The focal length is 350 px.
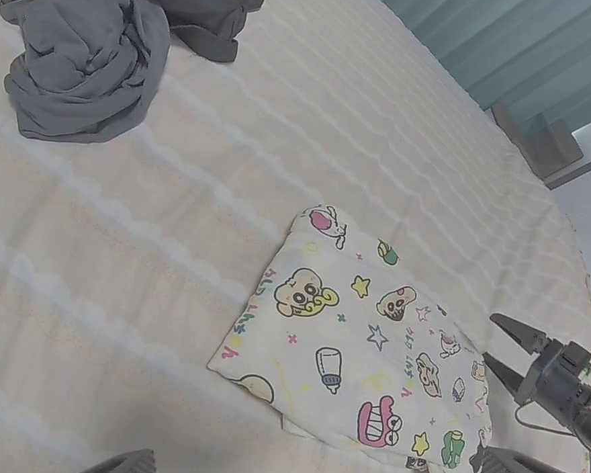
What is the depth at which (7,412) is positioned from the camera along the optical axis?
0.152 m

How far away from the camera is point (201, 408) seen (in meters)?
0.220

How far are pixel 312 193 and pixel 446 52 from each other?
1510 mm

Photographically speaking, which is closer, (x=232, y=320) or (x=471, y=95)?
(x=232, y=320)

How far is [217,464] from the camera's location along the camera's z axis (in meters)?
0.207

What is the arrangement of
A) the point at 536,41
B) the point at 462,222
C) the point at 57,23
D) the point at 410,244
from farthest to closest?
the point at 536,41 > the point at 462,222 > the point at 410,244 > the point at 57,23

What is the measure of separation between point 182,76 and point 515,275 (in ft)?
2.355

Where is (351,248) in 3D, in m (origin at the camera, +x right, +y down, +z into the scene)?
(0.051, 0.011, 0.315)

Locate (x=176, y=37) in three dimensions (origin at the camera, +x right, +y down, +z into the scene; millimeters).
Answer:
(-139, -233, 375)

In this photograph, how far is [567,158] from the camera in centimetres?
137.2

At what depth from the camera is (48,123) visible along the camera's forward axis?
22.9cm

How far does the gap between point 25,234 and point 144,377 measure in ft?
0.411

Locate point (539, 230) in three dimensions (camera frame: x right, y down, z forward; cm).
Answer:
(66.5, -3.2, 82.7)

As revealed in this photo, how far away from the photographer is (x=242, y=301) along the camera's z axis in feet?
0.909

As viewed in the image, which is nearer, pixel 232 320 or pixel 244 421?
pixel 244 421

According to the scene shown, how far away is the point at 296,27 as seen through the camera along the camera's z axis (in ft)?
1.879

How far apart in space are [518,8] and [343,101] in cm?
135.1

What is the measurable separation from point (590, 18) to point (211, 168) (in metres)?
1.810

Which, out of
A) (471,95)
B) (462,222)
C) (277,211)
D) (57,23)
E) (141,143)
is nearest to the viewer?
(57,23)

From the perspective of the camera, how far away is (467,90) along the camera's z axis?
158.3 centimetres

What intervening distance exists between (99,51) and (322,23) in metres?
0.539

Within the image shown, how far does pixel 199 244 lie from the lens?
27.8 centimetres

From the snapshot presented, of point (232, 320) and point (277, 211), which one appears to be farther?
point (277, 211)
